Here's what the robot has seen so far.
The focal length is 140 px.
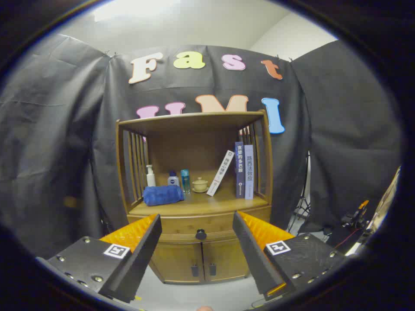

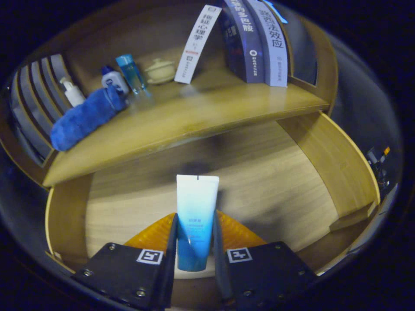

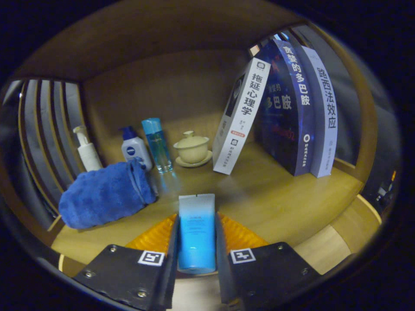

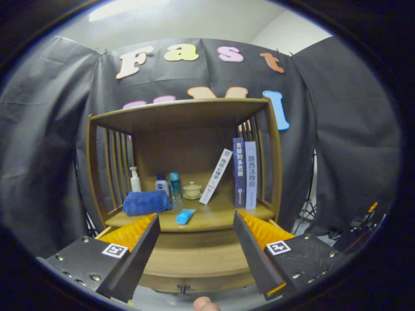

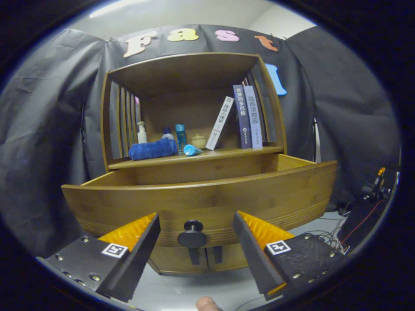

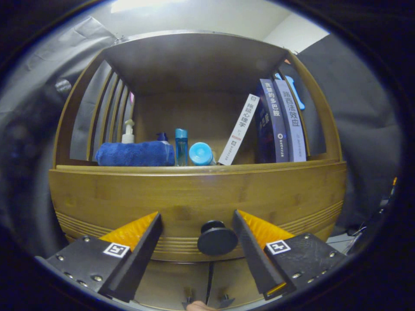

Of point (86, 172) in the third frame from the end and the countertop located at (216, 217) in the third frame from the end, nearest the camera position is the countertop located at (216, 217) in the third frame from the end.
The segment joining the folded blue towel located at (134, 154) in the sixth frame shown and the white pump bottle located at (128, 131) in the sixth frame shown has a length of 0.212 m.
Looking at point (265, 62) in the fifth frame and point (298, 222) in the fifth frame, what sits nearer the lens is point (298, 222) in the fifth frame.
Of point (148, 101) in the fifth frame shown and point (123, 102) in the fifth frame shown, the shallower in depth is point (123, 102) in the fifth frame shown.
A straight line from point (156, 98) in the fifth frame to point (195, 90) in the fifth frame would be 0.212 m long.
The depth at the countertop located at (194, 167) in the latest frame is 0.162 m.
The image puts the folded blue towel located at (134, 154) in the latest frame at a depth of 0.247 m.
